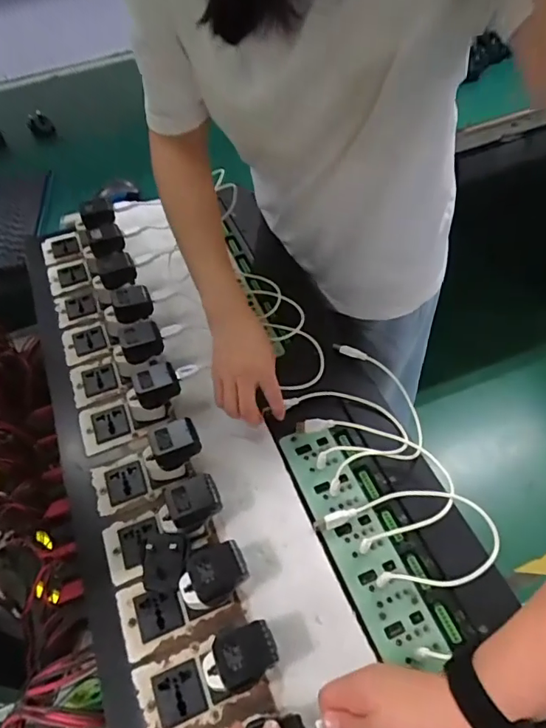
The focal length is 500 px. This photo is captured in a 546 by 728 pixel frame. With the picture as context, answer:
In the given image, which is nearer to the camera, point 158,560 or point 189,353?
point 158,560

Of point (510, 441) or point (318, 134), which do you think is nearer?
point (318, 134)

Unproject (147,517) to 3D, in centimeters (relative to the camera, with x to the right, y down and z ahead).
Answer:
(-13.2, 16.0, 52.3)

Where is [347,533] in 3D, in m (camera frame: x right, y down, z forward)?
(0.078, 0.175, 0.516)

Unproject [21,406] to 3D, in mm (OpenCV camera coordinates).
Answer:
(-394, 66, 780)

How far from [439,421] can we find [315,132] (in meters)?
1.099

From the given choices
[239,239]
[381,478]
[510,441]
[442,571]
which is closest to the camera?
[442,571]

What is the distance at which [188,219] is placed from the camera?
0.562 meters

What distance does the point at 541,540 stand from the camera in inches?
48.08

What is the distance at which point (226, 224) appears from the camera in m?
0.824

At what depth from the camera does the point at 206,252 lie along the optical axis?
56.0 cm

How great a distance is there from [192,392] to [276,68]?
13.54 inches

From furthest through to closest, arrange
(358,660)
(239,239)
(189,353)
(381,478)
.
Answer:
(239,239), (189,353), (381,478), (358,660)

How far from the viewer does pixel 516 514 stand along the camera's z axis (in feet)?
4.196

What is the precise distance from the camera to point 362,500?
0.533 m

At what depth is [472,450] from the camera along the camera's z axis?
1400 millimetres

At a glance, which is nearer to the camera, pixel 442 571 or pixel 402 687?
pixel 402 687

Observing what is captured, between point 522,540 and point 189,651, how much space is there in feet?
3.454

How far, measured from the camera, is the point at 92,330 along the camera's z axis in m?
0.679

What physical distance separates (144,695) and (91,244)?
1.837ft

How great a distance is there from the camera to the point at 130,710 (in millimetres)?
428

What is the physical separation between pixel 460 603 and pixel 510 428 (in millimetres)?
1081

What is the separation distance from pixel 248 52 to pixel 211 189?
0.519ft
